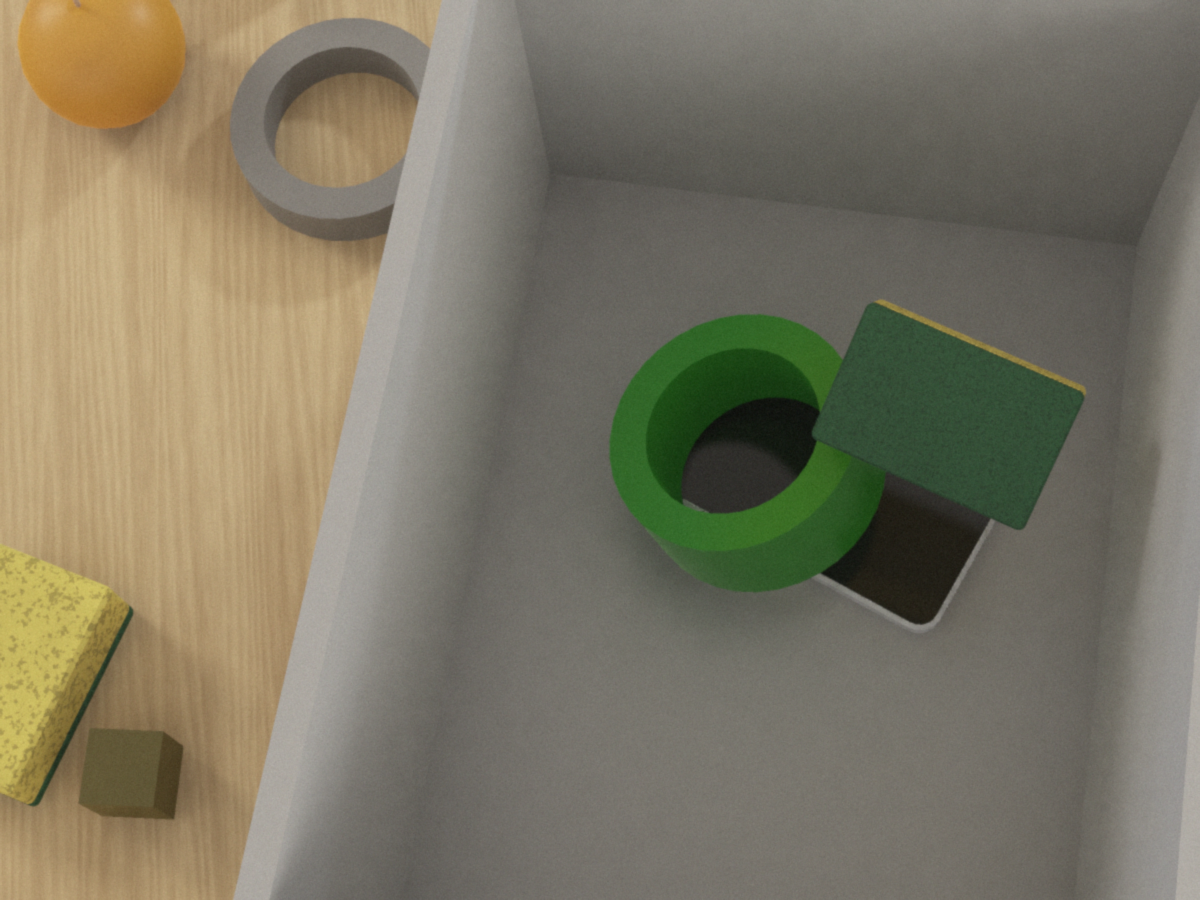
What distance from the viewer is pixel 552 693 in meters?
0.86

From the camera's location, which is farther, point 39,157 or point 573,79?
point 39,157

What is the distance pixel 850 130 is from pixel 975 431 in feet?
0.56

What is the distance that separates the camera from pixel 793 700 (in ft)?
2.79

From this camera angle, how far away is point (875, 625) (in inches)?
33.86

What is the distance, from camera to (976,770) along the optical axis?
836 mm

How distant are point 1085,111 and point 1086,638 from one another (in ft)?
0.74

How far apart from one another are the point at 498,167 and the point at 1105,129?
0.25 meters

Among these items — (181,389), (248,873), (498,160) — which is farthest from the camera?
(181,389)

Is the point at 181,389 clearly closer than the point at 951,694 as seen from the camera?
No

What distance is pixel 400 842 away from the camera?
32.11 inches

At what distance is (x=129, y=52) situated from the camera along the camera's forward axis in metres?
0.92

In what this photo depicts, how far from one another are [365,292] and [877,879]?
35.9cm

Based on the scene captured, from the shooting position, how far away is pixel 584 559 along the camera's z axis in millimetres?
880

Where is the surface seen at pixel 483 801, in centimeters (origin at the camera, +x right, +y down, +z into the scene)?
(-5.0, 15.1, 84.6)

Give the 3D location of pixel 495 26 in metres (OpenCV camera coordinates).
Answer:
(-0.041, -0.167, 0.776)

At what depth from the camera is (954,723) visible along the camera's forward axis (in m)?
0.84
